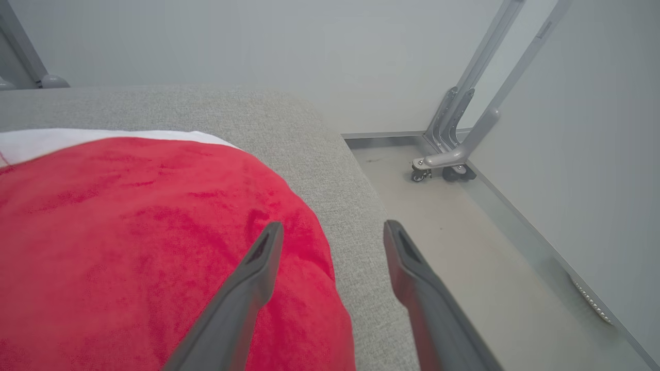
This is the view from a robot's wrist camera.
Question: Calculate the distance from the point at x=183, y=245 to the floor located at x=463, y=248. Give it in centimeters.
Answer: 69

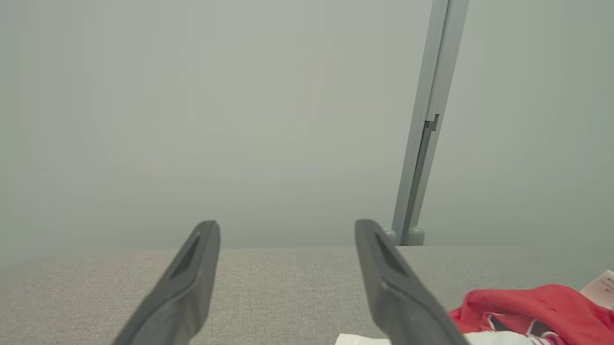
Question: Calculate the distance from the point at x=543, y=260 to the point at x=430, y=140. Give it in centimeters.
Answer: 34

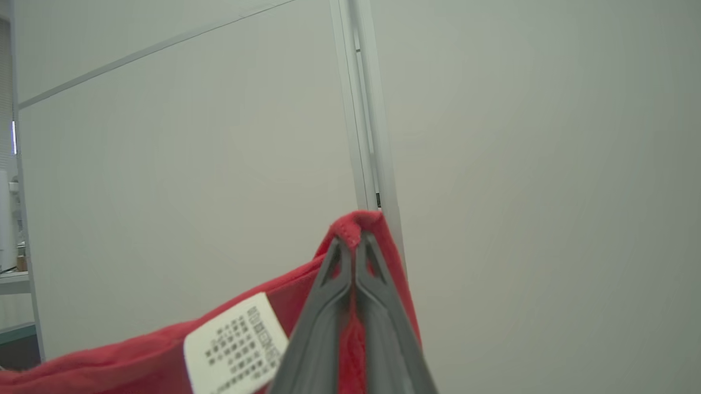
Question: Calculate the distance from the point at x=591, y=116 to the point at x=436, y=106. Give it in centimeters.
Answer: 24

